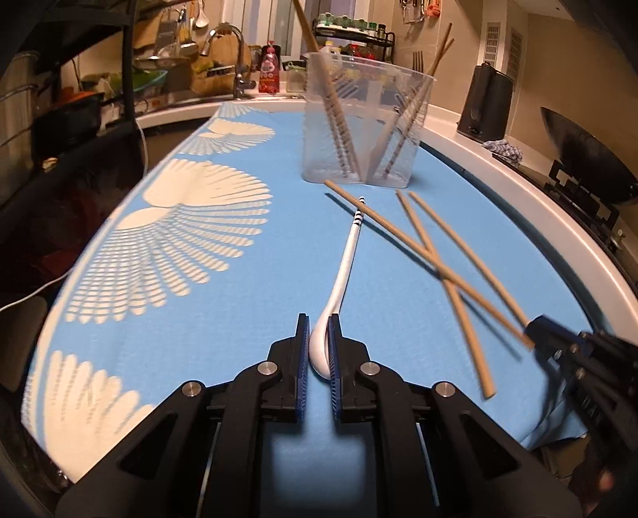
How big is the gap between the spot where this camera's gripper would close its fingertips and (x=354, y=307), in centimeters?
2.8

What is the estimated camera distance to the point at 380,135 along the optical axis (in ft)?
0.84

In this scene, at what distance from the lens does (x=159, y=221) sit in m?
0.19

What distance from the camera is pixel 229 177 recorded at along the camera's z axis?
27.3 cm

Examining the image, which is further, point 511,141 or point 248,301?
point 511,141

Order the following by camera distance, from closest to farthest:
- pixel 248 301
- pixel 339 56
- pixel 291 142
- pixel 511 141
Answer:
pixel 248 301
pixel 339 56
pixel 291 142
pixel 511 141

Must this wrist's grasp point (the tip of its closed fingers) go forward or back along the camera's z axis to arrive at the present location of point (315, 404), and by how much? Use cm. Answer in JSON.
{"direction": "back", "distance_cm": 3.0}

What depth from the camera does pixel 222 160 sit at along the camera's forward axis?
12.35 inches

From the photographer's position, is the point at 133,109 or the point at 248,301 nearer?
the point at 248,301

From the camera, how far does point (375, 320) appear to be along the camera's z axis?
140 mm

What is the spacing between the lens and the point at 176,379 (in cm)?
9.8

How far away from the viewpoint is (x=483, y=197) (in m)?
0.32

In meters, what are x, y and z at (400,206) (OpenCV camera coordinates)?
(0.090, -0.059, 0.257)

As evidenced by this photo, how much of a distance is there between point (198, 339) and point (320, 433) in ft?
0.27

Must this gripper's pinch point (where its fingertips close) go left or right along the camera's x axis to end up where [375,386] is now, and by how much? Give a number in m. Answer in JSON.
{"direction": "right", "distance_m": 0.019}

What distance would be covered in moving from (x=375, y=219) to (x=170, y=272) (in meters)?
0.18

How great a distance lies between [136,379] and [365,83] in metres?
0.31

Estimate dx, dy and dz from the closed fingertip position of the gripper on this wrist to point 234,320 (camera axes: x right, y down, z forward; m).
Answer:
(-0.049, 0.001, 0.002)

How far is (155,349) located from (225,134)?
44.1cm

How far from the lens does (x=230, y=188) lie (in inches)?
9.90

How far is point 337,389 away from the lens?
7.6 centimetres

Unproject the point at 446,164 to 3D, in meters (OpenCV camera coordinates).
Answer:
(0.267, -0.199, 0.438)

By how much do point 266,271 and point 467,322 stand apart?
0.459ft

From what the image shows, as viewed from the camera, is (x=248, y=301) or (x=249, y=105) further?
(x=249, y=105)

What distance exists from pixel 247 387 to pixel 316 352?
0.166 feet

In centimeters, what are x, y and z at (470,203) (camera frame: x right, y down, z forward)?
(21.3, -7.8, 29.1)

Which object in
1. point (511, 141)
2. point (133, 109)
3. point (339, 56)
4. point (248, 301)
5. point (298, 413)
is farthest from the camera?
point (511, 141)
